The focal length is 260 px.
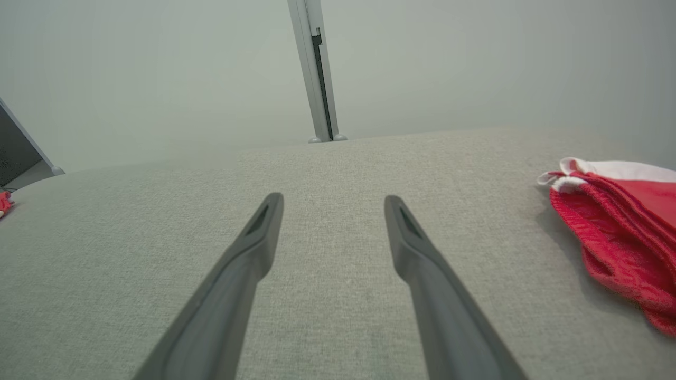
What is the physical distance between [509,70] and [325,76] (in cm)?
42.3

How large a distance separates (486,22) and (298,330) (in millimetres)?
657

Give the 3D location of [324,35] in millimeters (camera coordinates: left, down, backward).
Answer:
(25, -341, -573)

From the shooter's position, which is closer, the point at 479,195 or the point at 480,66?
the point at 479,195

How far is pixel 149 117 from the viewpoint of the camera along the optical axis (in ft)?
2.370

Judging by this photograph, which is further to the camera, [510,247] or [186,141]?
[186,141]

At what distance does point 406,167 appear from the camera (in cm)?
30.4

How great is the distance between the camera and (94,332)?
185mm

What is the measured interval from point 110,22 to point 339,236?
785 mm

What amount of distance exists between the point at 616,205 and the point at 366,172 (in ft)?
0.693

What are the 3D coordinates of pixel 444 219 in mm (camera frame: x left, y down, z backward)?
(-97, 29, -227)

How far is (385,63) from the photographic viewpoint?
59.2 cm

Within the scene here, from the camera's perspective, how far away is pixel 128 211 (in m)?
0.312

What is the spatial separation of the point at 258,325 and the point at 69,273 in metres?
0.215

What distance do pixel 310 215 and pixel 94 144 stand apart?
93.3 cm

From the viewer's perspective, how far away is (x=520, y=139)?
33.4cm

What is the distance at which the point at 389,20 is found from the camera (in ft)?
1.778

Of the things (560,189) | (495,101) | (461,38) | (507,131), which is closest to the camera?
(560,189)

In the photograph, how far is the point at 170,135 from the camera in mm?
749

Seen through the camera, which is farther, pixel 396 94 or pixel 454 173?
pixel 396 94

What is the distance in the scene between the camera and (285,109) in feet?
2.213

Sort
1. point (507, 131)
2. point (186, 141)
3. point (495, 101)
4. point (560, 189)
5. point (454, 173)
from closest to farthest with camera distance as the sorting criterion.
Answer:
point (560, 189), point (454, 173), point (507, 131), point (495, 101), point (186, 141)

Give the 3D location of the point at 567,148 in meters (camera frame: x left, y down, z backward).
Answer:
(-0.282, -0.047, -0.302)
